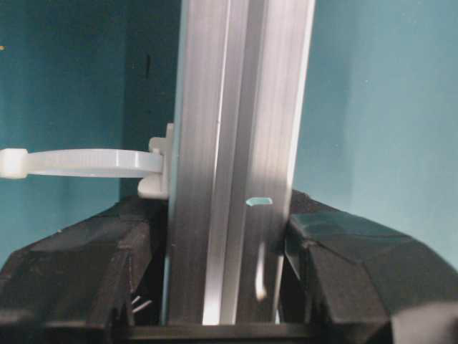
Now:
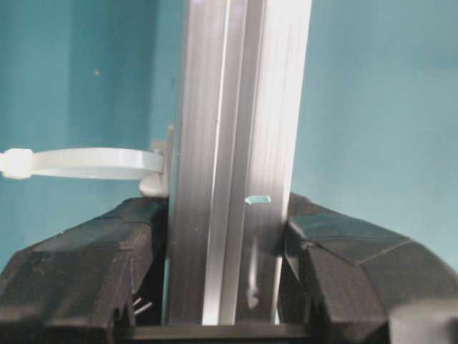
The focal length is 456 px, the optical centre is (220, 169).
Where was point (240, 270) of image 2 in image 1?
moved
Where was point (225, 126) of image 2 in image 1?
moved
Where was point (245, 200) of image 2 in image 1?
moved
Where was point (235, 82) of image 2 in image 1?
moved
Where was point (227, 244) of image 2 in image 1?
moved
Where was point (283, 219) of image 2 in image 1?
moved
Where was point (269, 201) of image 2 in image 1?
moved
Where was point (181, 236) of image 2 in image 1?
moved
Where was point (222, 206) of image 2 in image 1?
moved
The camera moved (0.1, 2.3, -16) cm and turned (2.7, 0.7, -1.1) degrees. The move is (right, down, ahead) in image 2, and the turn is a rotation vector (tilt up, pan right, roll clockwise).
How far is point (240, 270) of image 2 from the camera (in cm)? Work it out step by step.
In image 1: it moved, so can't triangulate
Estimated depth ≈ 11.3 cm
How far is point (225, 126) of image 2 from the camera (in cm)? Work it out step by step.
In image 1: it moved, so can't triangulate
Estimated depth ≈ 10.9 cm
